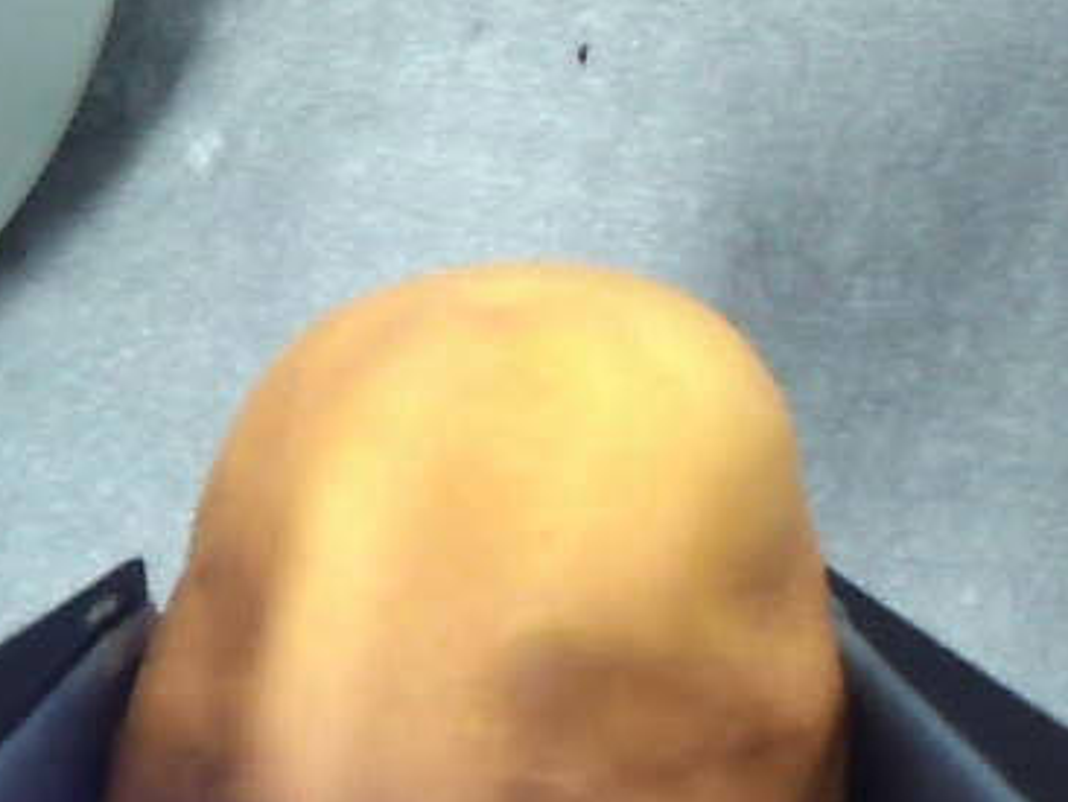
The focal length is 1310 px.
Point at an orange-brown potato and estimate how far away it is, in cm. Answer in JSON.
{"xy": [494, 663], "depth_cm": 9.1}
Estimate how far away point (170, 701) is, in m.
0.104
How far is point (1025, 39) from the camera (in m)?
0.276
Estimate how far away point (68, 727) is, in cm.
11.3
